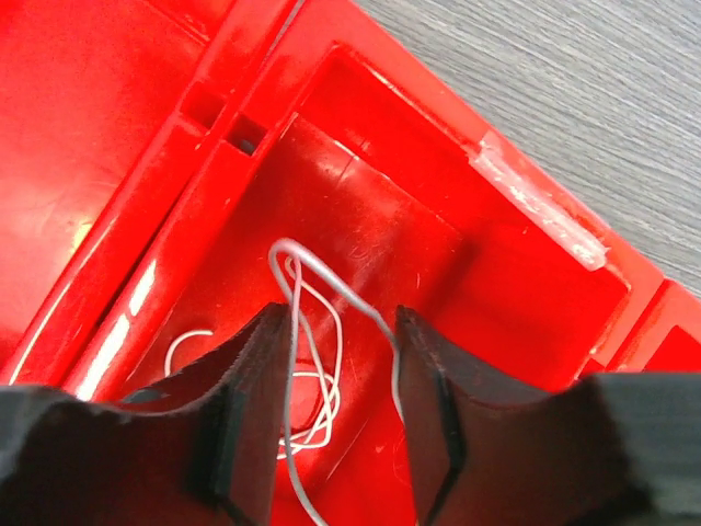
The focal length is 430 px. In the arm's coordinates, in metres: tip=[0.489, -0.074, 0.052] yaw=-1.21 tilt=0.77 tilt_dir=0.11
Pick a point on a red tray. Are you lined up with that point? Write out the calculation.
Red tray: at (181, 134)
Where the gripper would land, going straight down: (325, 299)
Offset right in the image ≈ -0.044 m
Offset up in the image ≈ 0.052 m
Image right, in the arm's axes = (cos(yaw), sin(yaw)) = (cos(-1.21), sin(-1.21)) = (0.353, -0.936)
Image up, in the arm's axes = (-sin(yaw), cos(yaw)) = (0.936, 0.353)
Move = offset right × image right + offset up × image up = -0.044 × (0.353, -0.936) + 0.052 × (0.936, 0.353) = (0.033, 0.060) m
Target = tip + move = (0.489, -0.074) + (0.033, 0.060) = (0.522, -0.014) m
Length of the move = √(0.033² + 0.060²) = 0.068 m
Lined up (within 0.02 m)? 0.068 ≥ 0.02, so no
